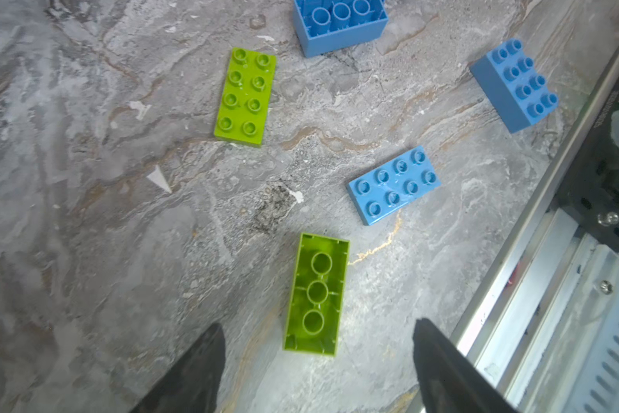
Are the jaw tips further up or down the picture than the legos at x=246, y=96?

The jaw tips are further down in the picture.

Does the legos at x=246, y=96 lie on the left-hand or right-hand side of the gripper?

Left!

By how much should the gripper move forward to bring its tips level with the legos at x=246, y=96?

The legos at x=246, y=96: 12.8 cm.

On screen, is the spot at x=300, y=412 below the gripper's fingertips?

Yes.

